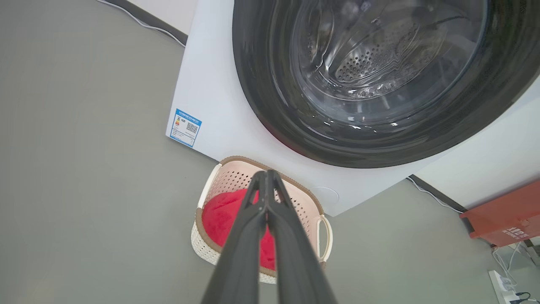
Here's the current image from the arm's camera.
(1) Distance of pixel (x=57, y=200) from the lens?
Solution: approx. 429 mm
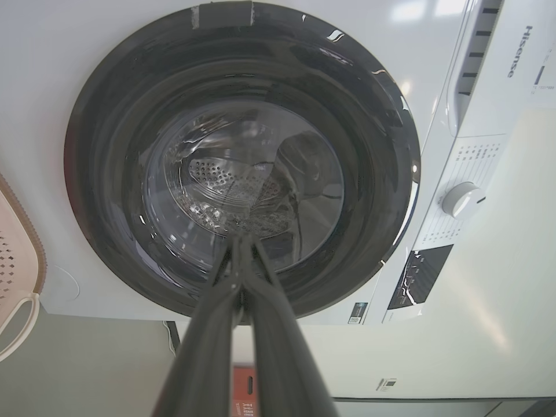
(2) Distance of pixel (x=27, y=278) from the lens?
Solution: approx. 438 mm
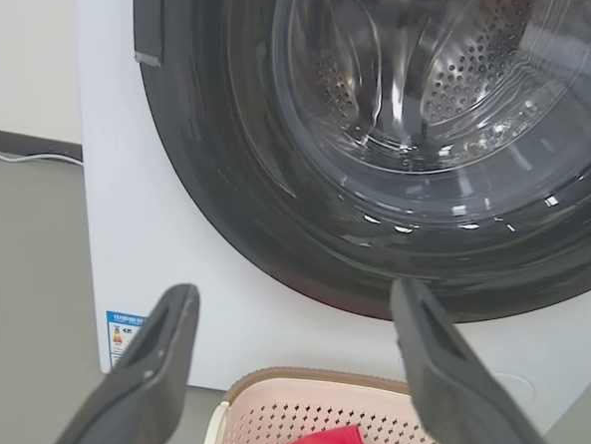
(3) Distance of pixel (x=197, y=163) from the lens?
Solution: approx. 460 mm
